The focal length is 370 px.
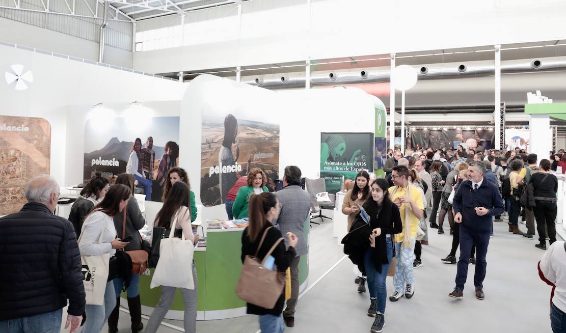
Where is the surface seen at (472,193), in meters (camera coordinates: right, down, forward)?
(1.91, 0.27, 3.74)

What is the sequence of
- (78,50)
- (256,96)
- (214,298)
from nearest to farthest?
1. (214,298)
2. (256,96)
3. (78,50)

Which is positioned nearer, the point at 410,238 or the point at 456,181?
the point at 410,238

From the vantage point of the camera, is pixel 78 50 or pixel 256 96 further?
pixel 78 50

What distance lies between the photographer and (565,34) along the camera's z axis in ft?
35.3

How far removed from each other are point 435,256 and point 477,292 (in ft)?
4.82

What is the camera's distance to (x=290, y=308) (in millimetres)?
3363

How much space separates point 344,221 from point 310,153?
3556 millimetres

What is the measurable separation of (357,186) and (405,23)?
10.7m

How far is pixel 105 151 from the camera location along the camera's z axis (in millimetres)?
7893

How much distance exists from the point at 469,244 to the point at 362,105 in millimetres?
5738

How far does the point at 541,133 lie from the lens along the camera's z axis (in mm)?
10941

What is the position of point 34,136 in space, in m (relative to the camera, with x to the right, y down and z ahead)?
(-4.83, -0.58, 7.34)

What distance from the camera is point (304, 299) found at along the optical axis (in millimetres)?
3942

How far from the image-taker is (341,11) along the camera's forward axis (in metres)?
14.0

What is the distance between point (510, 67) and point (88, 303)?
1444 cm

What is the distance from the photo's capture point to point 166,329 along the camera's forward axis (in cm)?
327

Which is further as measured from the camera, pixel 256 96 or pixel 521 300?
pixel 256 96

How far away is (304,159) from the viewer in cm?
962

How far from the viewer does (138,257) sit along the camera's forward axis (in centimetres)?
288

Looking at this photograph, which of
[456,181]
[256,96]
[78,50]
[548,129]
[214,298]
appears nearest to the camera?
[214,298]

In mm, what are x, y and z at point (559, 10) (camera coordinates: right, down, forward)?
(8128, -4581, 10780)

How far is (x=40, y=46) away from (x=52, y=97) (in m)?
10.1
